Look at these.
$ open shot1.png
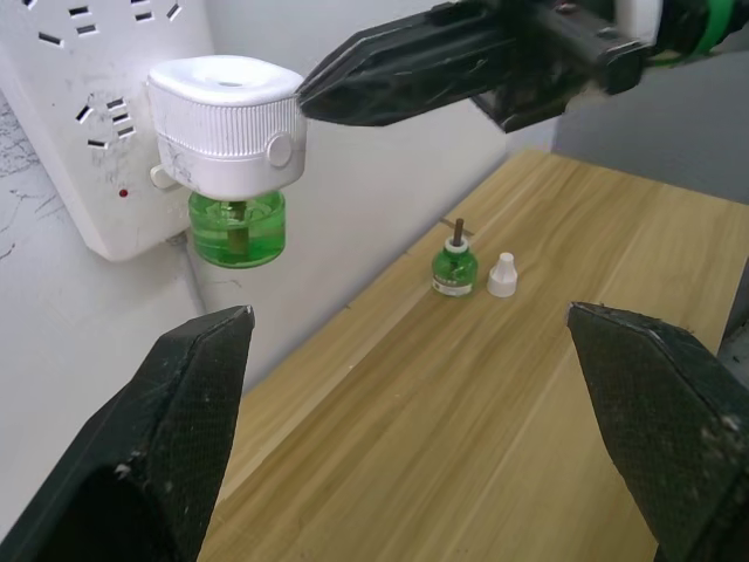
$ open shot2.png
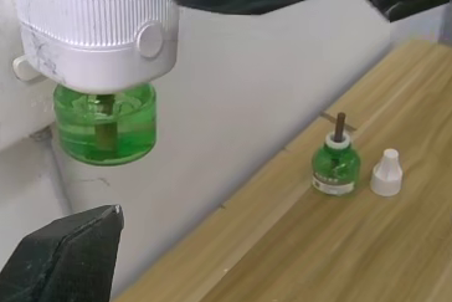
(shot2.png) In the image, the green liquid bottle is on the left.
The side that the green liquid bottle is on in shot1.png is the left.
